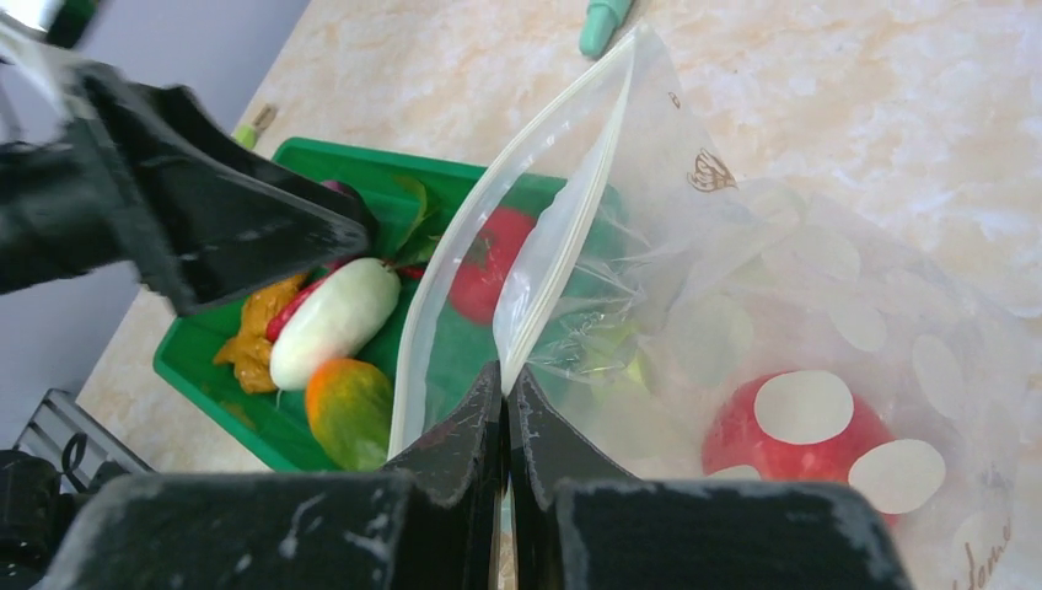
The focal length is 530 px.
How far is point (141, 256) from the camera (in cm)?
21.1
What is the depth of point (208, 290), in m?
0.23
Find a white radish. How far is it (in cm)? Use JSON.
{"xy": [338, 320], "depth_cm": 39.7}
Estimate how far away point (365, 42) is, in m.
0.64
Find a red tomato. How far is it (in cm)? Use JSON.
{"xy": [822, 455], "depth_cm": 25.2}
